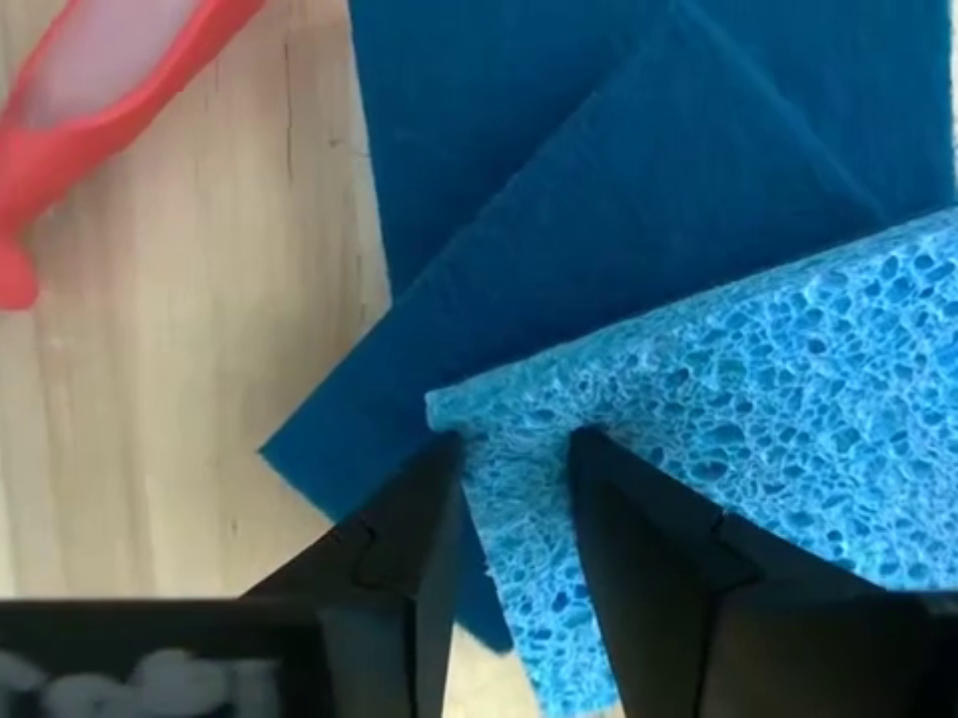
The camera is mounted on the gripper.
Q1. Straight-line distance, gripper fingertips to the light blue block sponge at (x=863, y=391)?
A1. 0.053 m

